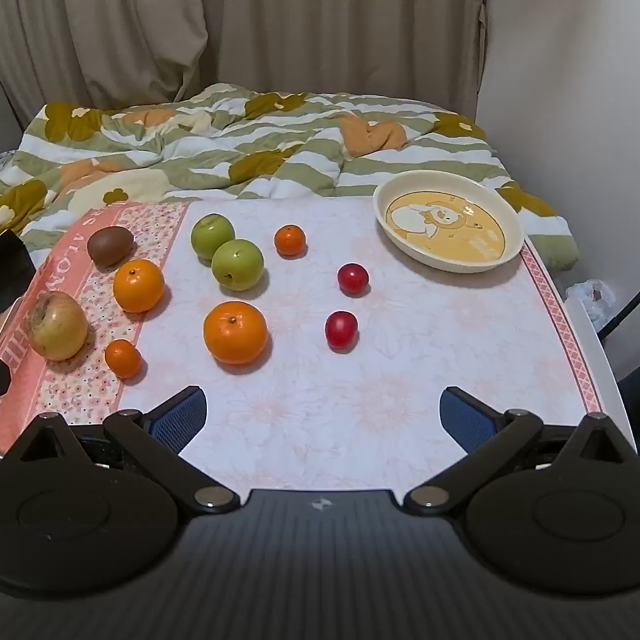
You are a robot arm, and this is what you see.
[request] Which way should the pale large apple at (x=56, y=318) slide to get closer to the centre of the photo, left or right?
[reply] Right
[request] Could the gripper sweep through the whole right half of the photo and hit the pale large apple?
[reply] No
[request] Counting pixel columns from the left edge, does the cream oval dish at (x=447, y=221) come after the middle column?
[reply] Yes
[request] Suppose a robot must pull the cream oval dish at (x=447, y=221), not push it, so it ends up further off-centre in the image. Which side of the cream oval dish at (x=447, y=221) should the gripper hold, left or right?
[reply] Right
